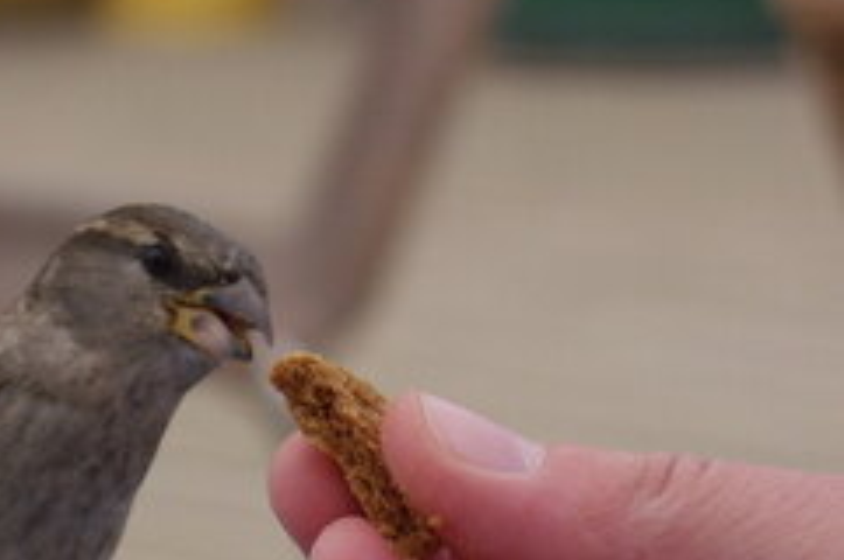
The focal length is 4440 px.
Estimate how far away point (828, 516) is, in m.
0.645
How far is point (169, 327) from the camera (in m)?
0.600
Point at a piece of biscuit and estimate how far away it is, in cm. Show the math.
Location: (355, 446)
Edge pixels: (295, 355), (425, 558)
Size in the image = sqrt((425 - 295)^2 + (558 - 355)^2) = 241 px
True size: about 3.3 cm
Depth = focal length * true size / size in the image = 4440 * 3.3 / 241 = 60.8 cm
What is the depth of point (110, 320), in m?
0.603
